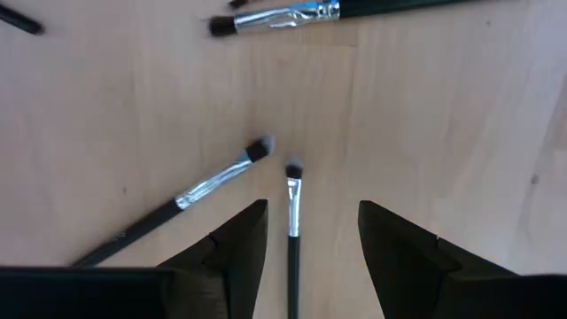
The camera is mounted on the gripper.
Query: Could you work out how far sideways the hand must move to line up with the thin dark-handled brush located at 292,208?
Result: 0.007 m left to line up with the thin dark-handled brush located at 292,208.
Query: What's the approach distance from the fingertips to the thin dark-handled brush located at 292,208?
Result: 0.027 m along the approach axis.
